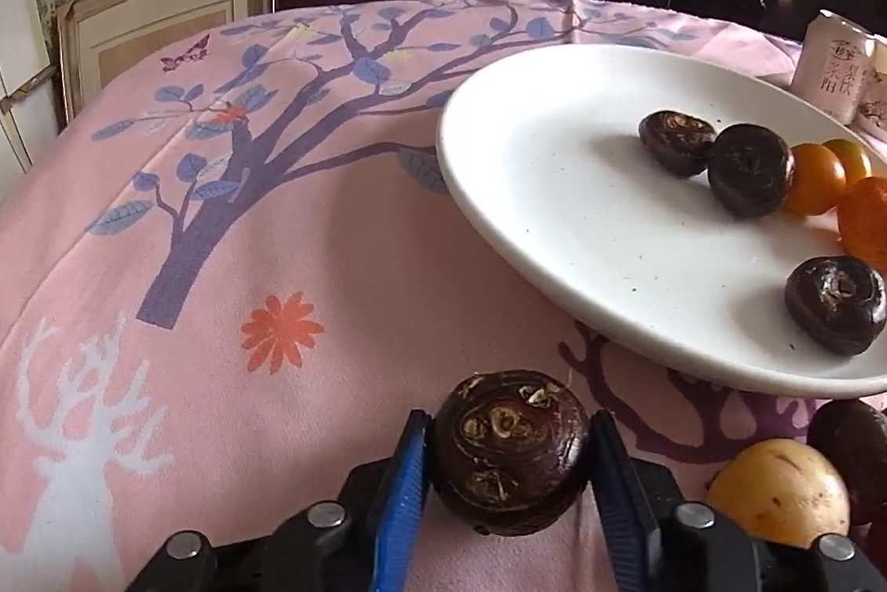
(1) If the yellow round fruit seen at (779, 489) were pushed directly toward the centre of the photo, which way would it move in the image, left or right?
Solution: left
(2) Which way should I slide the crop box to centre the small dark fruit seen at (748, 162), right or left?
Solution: right
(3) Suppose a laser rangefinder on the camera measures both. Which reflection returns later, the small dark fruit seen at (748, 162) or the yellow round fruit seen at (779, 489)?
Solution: the small dark fruit
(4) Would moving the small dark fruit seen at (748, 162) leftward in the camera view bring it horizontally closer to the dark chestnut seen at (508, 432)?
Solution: yes
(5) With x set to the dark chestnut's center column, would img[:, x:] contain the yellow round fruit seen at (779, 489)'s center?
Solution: yes
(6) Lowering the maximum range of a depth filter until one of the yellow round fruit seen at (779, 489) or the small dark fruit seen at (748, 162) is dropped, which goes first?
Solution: the small dark fruit
